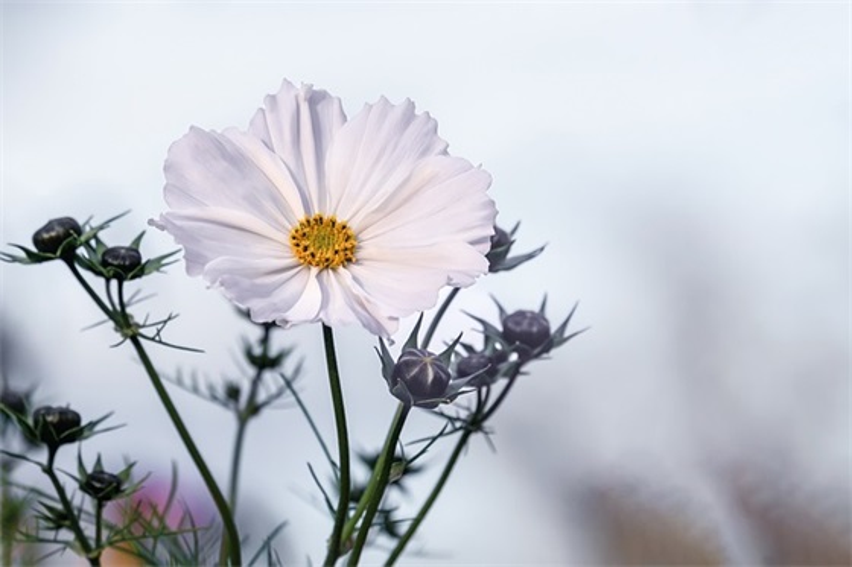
The camera is separated from the flower disc florets at (323,242) by 46.3 cm.
Width-wise, the flower disc florets at (323,242) comes in at 1.4 cm.
